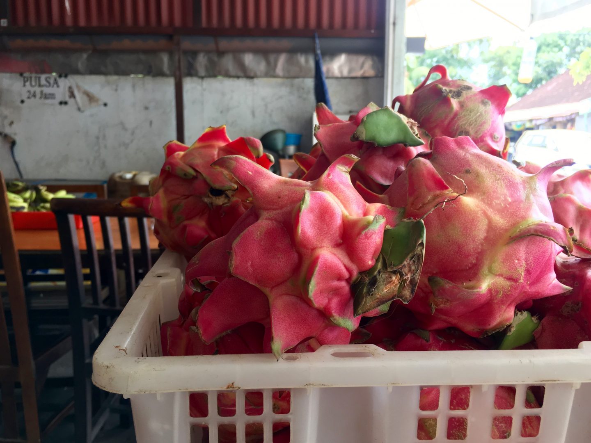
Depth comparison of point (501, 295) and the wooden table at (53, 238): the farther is the wooden table at (53, 238).
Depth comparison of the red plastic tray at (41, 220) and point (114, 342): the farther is the red plastic tray at (41, 220).
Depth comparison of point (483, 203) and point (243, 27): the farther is point (243, 27).
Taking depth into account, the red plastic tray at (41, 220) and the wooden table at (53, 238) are 0.2 m apart.
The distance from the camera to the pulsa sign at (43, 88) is 4.7 m.
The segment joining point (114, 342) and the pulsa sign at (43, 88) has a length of 3.8 m.
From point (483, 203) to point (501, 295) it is 0.2 m.
